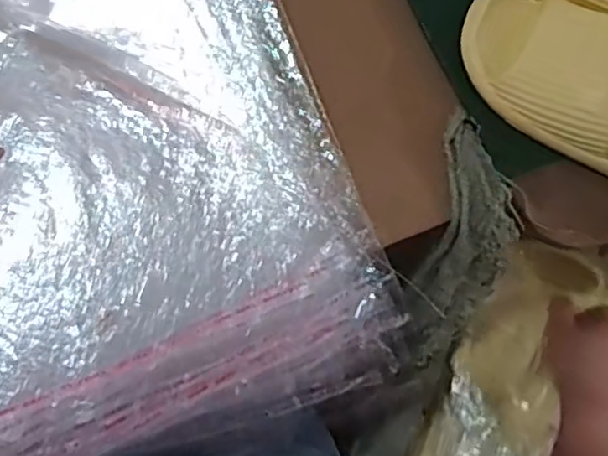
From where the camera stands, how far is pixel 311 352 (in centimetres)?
48.0

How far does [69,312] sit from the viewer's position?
1.416 ft

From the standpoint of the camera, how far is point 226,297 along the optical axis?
0.46m

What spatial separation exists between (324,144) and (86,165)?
7.27 inches

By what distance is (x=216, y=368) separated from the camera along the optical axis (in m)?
0.46

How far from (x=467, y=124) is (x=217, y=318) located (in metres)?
0.25

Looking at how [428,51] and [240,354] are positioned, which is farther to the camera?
[428,51]

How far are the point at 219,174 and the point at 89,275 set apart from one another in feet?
0.39

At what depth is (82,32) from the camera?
0.45 m

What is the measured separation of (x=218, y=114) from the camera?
18.26 inches

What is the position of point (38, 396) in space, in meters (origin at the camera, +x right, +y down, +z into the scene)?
(-0.182, 0.113, 0.421)

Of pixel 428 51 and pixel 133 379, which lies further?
pixel 428 51

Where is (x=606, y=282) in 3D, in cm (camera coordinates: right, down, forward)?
(28.5, 4.3, 68.8)

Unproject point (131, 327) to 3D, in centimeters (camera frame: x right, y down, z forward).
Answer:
(-12.4, 6.9, 44.0)

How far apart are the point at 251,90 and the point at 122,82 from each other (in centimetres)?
10.2

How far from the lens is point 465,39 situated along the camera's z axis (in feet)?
1.69

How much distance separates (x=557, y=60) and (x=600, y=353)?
0.26 metres

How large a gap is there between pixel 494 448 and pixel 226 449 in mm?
246

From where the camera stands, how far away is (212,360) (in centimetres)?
45.5

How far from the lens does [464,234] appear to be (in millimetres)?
527
